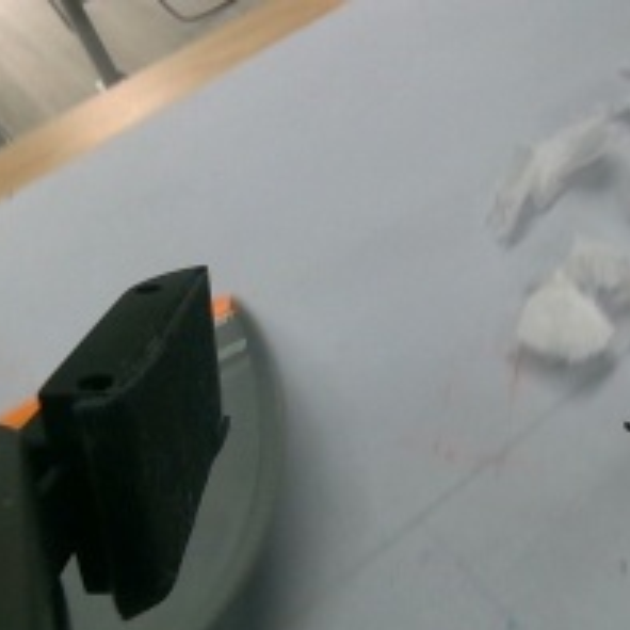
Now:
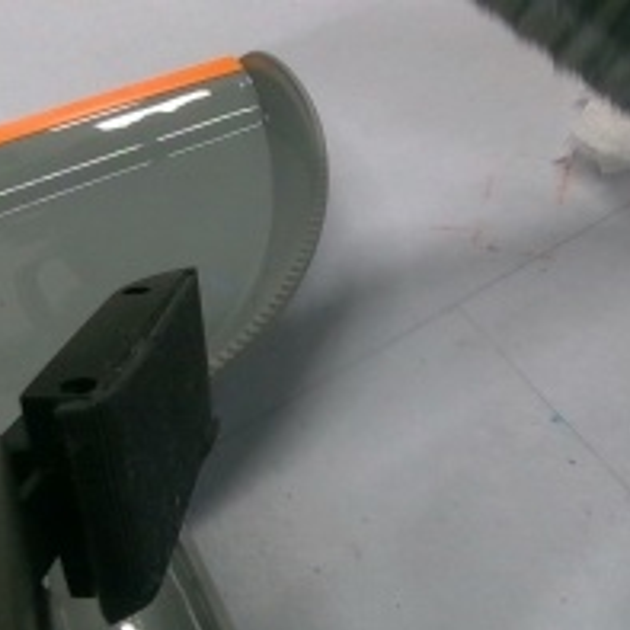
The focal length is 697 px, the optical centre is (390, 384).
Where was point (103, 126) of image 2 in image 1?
hidden
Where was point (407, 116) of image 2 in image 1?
[374, 331]
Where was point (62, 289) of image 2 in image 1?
hidden
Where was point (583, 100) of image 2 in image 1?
[531, 287]
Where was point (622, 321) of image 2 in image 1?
[570, 517]
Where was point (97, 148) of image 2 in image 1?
hidden
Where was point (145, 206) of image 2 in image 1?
hidden
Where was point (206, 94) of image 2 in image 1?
hidden
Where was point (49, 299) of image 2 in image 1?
hidden
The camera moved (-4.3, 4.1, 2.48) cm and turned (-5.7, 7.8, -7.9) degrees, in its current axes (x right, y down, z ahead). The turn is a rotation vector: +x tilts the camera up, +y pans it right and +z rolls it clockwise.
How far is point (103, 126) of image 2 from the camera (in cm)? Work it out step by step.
In image 1: hidden, so can't triangulate
Depth ≈ 22.5 cm
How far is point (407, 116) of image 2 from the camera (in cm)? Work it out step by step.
In image 1: (374, 331)
Lens distortion: small
Without the rotation = (374, 331) rotated by (5.7, -7.8, 7.9) degrees = (290, 251)
Disparity in y = 251 - 116 = 135 px
Pixels from centre = 251 - 384 = -133 px
Depth = (focal length * move down - pixels from centre * move ahead) / disparity = (697 * 4.1 - (-133) * 2.48) / 135 = (2857.7 - (-329.84)) / 135 = 3187.54 / 135 = 23.6 cm
